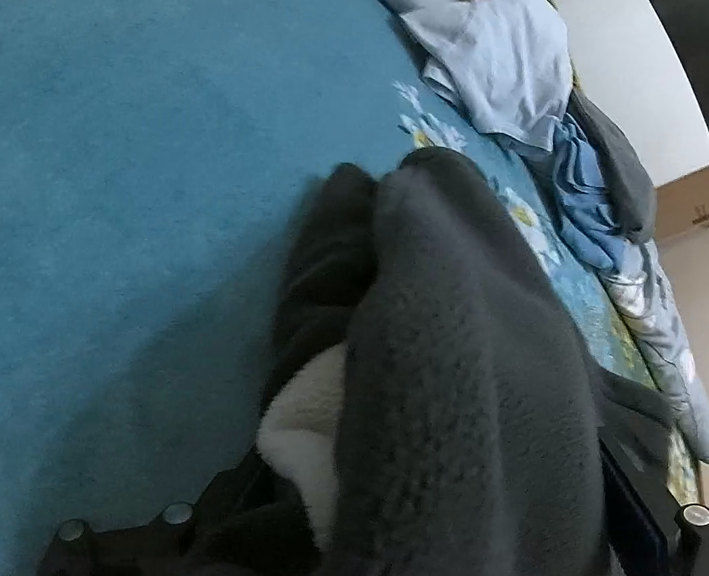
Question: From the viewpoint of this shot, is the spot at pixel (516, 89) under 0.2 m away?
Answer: No

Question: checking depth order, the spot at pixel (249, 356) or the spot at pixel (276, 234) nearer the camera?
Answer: The spot at pixel (249, 356)

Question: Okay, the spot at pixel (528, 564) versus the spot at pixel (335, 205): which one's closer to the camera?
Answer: The spot at pixel (528, 564)

